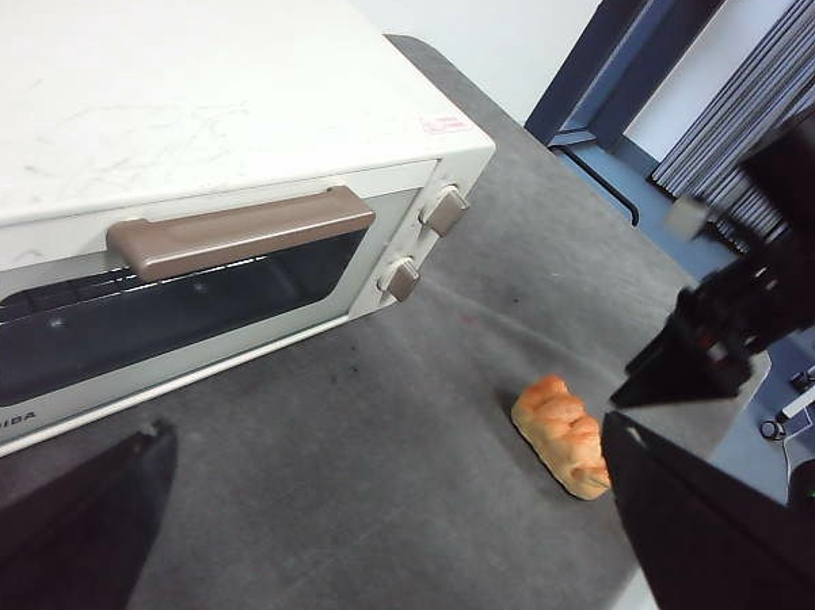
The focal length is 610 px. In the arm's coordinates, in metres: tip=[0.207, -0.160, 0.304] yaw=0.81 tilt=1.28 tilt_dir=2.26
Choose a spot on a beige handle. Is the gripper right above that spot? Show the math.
Beige handle: pixel (239, 231)
Spot straight below the gripper: below the image
Gap right in the image ≈ -0.044 m
Gap up in the image ≈ 0.155 m
Image right, in the arm's axes = (cos(yaw), sin(yaw)) = (cos(0.81), sin(0.81)) = (0.689, 0.724)
Image up, in the arm's axes = (-sin(yaw), cos(yaw)) = (-0.724, 0.689)
Move = gap right × image right + gap up × image up = -0.044 × (0.689, 0.724) + 0.155 × (-0.724, 0.689) = (-0.143, 0.075) m
Goal = tip + move = (0.207, -0.160) + (-0.143, 0.075) = (0.064, -0.085) m
Distance to move = √((-0.143)² + 0.075²) = 0.161 m
Lined up (within 0.02 m)? 0.161 ≥ 0.02, so no
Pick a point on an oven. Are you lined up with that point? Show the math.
Oven: pixel (193, 137)
Spot straight below the gripper: below the image
Gap right in the image ≈ -0.077 m
Gap up in the image ≈ 0.193 m
Image right, in the arm's axes = (cos(yaw), sin(yaw)) = (cos(0.81), sin(0.81)) = (0.689, 0.724)
Image up, in the arm's axes = (-sin(yaw), cos(yaw)) = (-0.724, 0.689)
Move = gap right × image right + gap up × image up = -0.077 × (0.689, 0.724) + 0.193 × (-0.724, 0.689) = (-0.193, 0.077) m
Goal = tip + move = (0.207, -0.160) + (-0.193, 0.077) = (0.014, -0.083) m
Distance to move = √((-0.193)² + 0.077²) = 0.208 m
Lined up (within 0.02 m)? 0.208 ≥ 0.02, so no
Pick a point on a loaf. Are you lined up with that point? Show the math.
Loaf: pixel (564, 434)
Spot straight below the gripper: below the image
Gap right in the image ≈ 0.247 m
Gap up in the image ≈ 0.242 m
Image right, in the arm's axes = (cos(yaw), sin(yaw)) = (cos(0.81), sin(0.81)) = (0.689, 0.724)
Image up, in the arm's axes = (-sin(yaw), cos(yaw)) = (-0.724, 0.689)
Move = gap right × image right + gap up × image up = 0.247 × (0.689, 0.724) + 0.242 × (-0.724, 0.689) = (-0.005, 0.346) m
Goal = tip + move = (0.207, -0.160) + (-0.005, 0.346) = (0.202, 0.186) m
Distance to move = √((-0.005)² + 0.346²) = 0.346 m
Lined up (within 0.02 m)? 0.346 ≥ 0.02, so no
